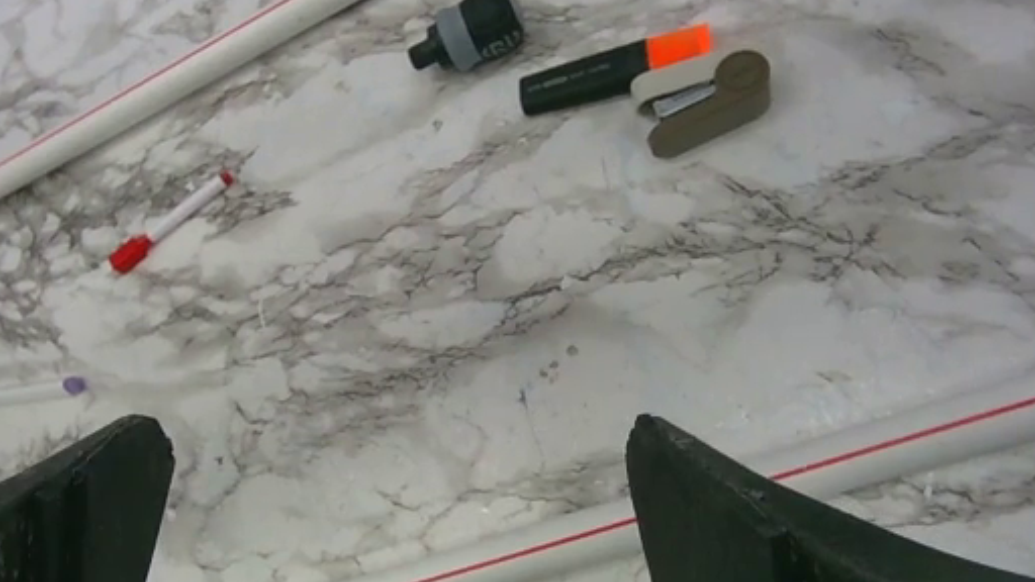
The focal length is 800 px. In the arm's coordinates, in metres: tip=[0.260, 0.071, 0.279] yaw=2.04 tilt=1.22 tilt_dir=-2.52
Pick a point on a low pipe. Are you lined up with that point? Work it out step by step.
Low pipe: pixel (1005, 417)
Where the gripper would land if lowered straight down: (637, 527)
Offset right in the image ≈ 0.156 m
Offset up in the image ≈ 0.036 m
Image right, in the arm's axes = (cos(yaw), sin(yaw)) = (cos(2.04), sin(2.04)) = (-0.452, 0.892)
Image up, in the arm's axes = (-sin(yaw), cos(yaw)) = (-0.892, -0.452)
Move = offset right · image right + offset up · image up = 0.156 · (-0.452, 0.892) + 0.036 · (-0.892, -0.452) = (-0.103, 0.123) m
Target = tip + move = (0.260, 0.071) + (-0.103, 0.123) = (0.157, 0.194) m
Distance to move = √((-0.103)² + 0.123²) = 0.160 m
Lined up (within 0.02 m)? 0.160 ≥ 0.02, so no
